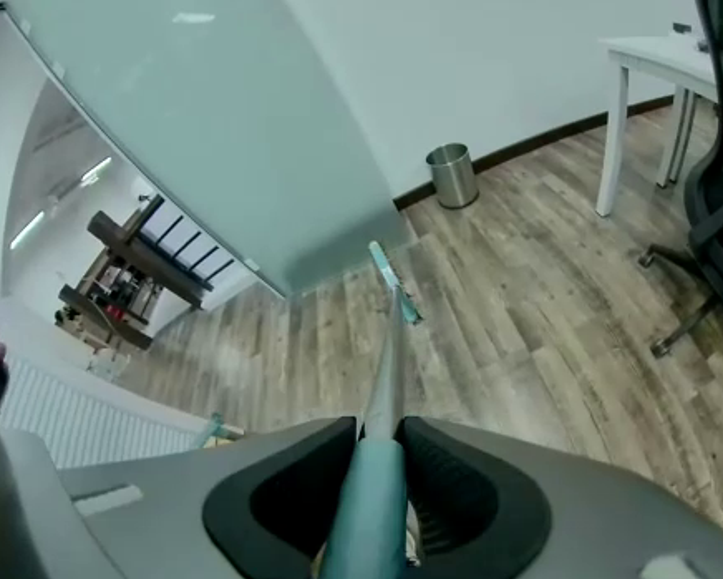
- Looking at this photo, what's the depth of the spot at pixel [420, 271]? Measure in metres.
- 1.210 m
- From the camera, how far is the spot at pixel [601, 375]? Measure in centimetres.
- 58.1 cm
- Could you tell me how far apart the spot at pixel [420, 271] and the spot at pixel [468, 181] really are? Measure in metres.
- 0.578 m
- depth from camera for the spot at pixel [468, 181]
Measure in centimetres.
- 123.1 cm
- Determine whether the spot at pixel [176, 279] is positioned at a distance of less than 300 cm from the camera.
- yes
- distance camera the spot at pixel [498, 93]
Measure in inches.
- 41.6 in
